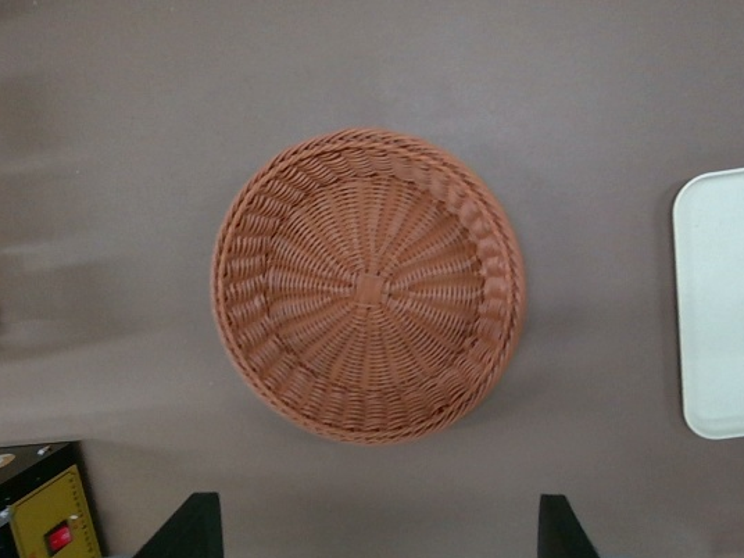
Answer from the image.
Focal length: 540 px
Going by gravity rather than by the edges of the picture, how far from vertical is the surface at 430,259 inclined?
89 deg
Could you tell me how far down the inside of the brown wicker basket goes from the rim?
46 millimeters
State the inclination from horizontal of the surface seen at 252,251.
58 deg
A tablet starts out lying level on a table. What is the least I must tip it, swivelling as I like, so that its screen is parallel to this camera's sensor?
12 deg
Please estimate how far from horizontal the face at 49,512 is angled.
88 deg
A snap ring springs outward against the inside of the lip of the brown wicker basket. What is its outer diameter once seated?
274 millimeters
